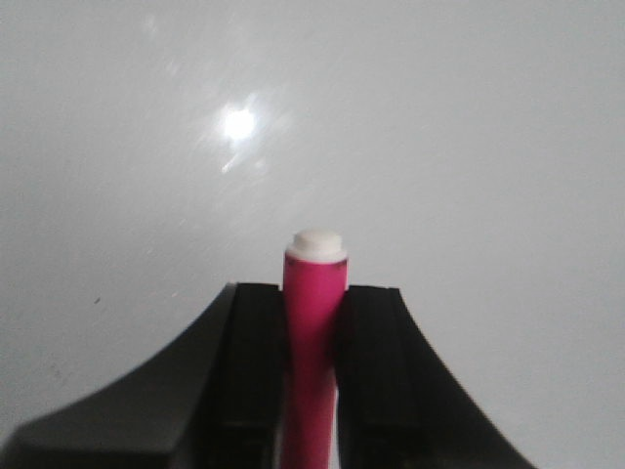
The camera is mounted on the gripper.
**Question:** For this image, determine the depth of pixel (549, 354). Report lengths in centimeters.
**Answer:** 24.1

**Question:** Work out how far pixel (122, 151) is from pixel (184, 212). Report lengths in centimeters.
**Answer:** 5.0

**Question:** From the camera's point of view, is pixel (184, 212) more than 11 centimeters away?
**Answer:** yes

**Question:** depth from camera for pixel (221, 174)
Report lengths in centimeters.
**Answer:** 26.3

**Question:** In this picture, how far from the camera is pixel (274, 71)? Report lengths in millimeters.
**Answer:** 280

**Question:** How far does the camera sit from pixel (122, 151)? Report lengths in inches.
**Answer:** 10.4

